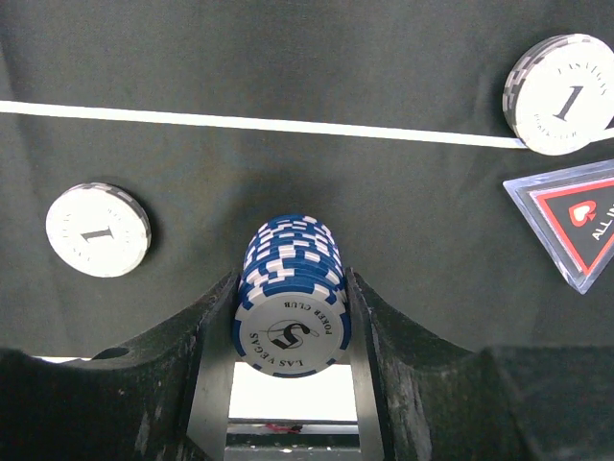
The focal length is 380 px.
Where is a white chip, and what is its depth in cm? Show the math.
Location: (99, 230)
Opposite edges: (51, 206), (145, 253)
Size in pixels = sqrt((145 - 51)^2 + (253 - 206)^2) = 105 px
Actual size ≈ 4.0 cm
Distance = focal length * actual size / size in pixels = 380 * 4.0 / 105 = 14.5 cm
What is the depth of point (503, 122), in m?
0.153
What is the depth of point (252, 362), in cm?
12.9
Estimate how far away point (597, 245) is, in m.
0.169
